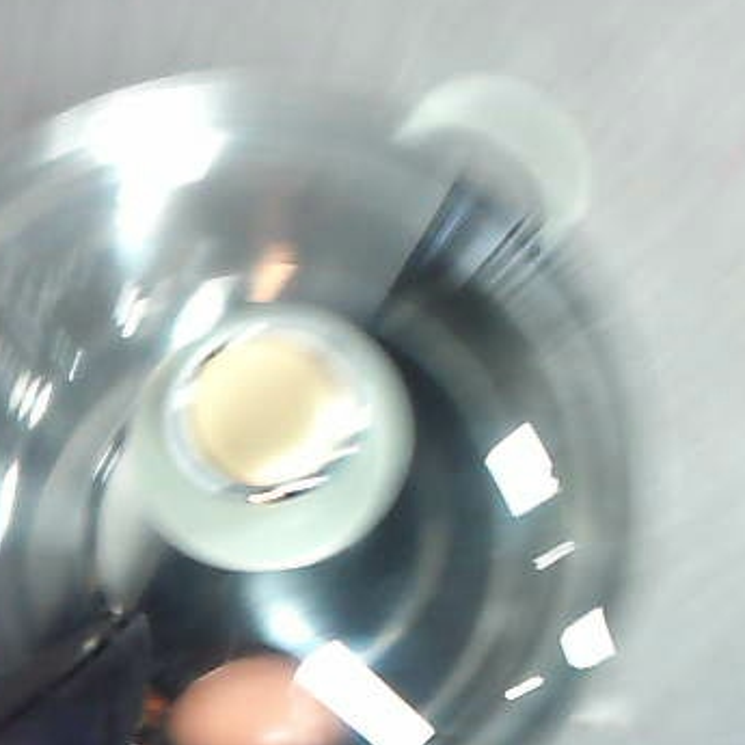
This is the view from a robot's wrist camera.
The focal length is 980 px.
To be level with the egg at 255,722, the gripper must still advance 0.15m.
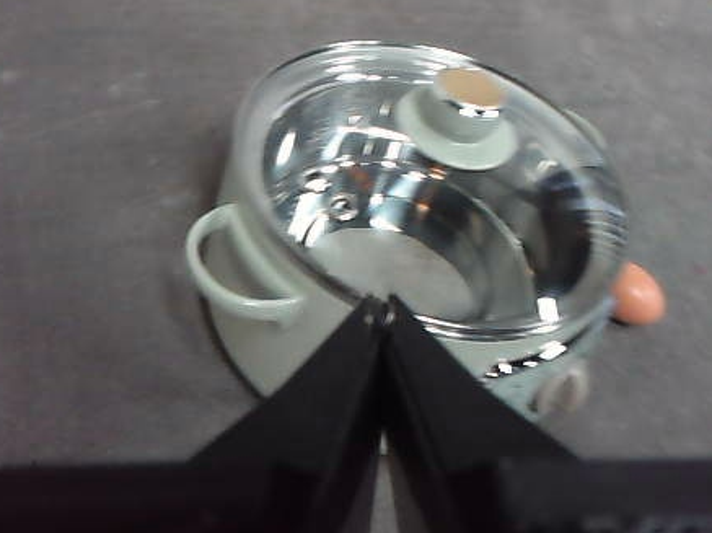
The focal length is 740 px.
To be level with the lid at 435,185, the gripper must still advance 0.38m.
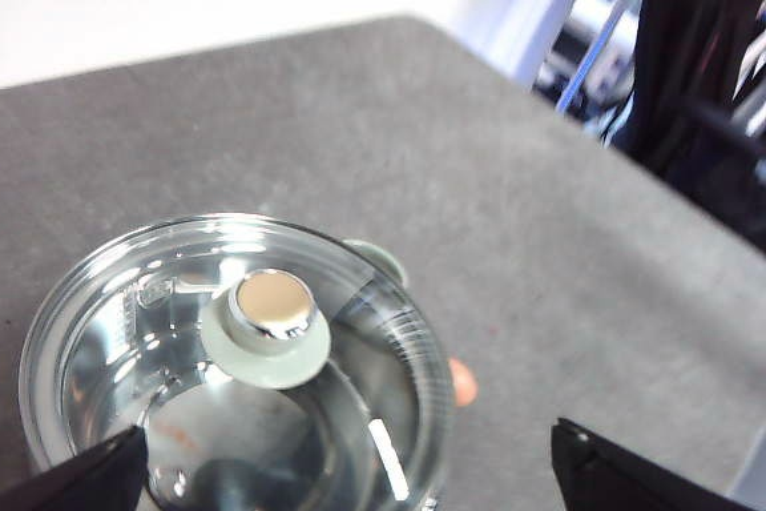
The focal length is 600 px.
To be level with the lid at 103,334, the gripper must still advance 0.22m.
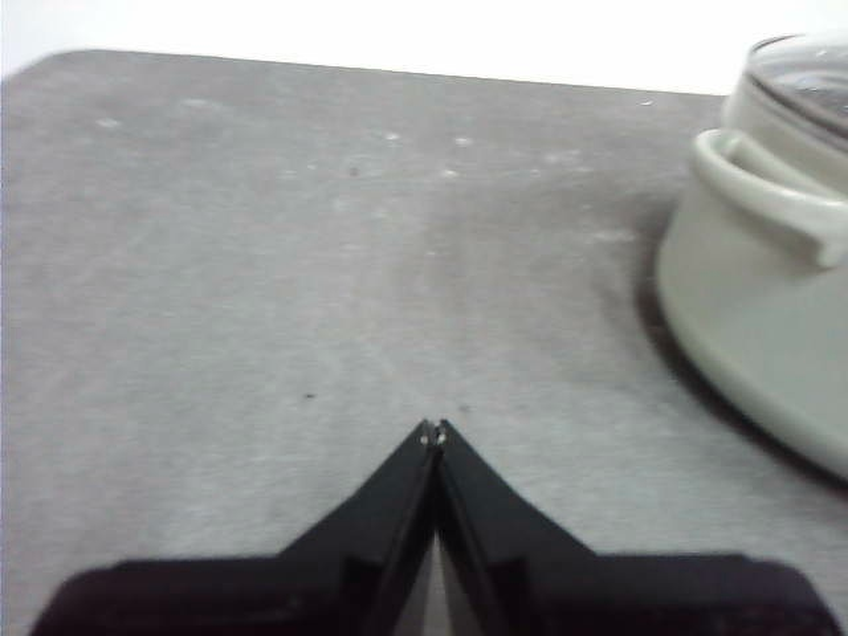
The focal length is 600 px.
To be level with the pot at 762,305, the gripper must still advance 0.11m.
